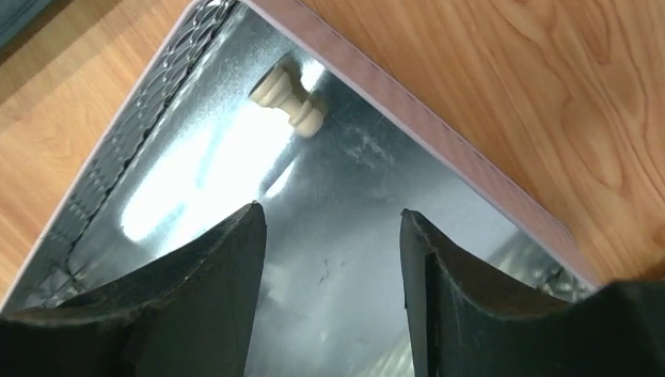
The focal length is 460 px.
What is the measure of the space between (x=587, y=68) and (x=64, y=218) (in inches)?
7.94

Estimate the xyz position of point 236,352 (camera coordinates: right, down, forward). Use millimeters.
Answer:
(-23, 40, 114)

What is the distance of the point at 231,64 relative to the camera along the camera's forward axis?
17.5 centimetres

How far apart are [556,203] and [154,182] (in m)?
0.171

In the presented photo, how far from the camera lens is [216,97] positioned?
18.2cm

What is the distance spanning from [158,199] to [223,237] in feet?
0.345

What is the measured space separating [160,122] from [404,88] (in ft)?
0.326

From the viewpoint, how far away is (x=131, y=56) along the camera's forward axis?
0.180m

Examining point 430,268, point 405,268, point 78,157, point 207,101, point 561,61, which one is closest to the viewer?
point 430,268

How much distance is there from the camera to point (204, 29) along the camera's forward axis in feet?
0.494

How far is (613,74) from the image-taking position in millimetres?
162

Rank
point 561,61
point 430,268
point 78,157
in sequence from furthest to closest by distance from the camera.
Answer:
point 78,157 > point 561,61 > point 430,268

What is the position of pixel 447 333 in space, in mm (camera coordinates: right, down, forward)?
(19, 23, 74)

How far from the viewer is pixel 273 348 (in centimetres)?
23.4

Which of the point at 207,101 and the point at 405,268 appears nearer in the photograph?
the point at 405,268

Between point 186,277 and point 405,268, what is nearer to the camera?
point 186,277

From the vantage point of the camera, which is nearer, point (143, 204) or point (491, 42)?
point (491, 42)

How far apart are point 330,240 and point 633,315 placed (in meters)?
0.175

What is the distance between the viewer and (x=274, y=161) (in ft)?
0.628

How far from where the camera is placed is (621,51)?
158mm

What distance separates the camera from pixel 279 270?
215mm

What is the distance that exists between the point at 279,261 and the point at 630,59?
0.163 m

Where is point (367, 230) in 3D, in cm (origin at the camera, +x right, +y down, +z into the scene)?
(1.5, 1.8, 20.0)
